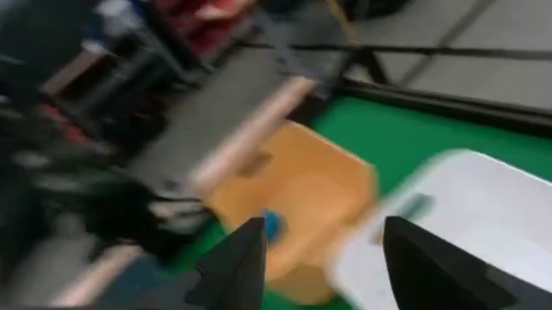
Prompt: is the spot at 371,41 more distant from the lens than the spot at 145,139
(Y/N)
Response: N

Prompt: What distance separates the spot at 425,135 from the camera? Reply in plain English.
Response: Looks like 0.42 m.

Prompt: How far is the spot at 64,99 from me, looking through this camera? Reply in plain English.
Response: Depth: 3.53 m.

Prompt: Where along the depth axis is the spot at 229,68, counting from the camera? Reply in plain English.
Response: Approximately 3.78 m.

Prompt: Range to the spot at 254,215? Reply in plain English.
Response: It's about 0.46 m away.

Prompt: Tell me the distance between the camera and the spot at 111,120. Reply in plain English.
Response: I'd estimate 3.52 m.

